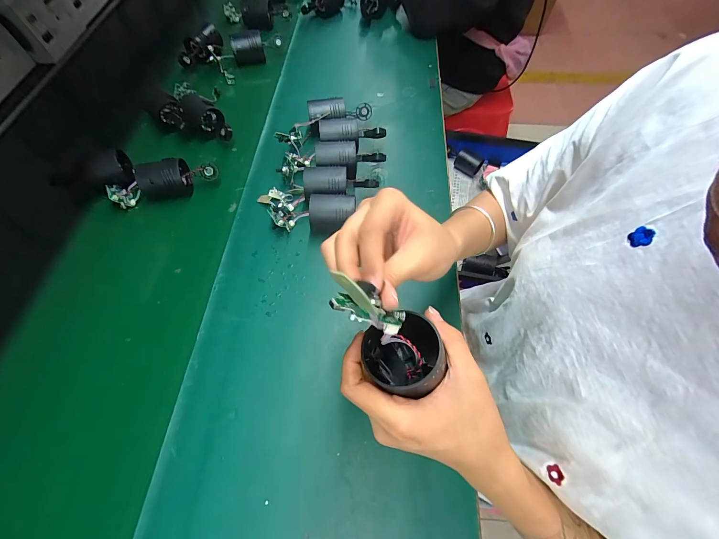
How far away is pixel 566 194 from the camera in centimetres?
26.1

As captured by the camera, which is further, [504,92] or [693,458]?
[504,92]

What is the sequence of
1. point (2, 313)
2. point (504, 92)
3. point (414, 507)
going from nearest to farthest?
point (414, 507)
point (2, 313)
point (504, 92)

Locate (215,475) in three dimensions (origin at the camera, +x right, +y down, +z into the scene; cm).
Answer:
(-15.5, 22.2, 33.1)

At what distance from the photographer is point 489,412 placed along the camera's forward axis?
198 millimetres

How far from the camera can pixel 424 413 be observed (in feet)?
0.632

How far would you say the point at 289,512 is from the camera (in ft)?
1.039

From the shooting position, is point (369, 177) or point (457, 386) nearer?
point (457, 386)

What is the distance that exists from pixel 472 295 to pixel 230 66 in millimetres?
732

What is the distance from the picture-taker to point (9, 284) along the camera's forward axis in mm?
755

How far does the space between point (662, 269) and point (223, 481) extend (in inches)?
16.62

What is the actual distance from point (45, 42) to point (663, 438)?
1.209 m

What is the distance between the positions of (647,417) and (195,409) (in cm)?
41.0

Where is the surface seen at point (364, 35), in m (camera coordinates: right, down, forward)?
(0.013, -0.589, 0.776)

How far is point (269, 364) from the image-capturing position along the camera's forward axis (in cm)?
38.7

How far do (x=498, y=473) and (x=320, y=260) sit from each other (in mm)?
334

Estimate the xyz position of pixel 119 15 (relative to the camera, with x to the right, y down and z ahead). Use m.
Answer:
(-0.711, -0.755, 0.914)

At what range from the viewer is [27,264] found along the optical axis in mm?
762

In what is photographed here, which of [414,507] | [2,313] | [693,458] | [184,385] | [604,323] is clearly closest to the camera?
[693,458]

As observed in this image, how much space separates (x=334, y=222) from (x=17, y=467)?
54.7 centimetres

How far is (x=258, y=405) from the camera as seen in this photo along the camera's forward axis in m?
0.363

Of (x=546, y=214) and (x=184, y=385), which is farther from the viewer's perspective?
(x=184, y=385)

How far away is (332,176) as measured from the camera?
0.465 metres
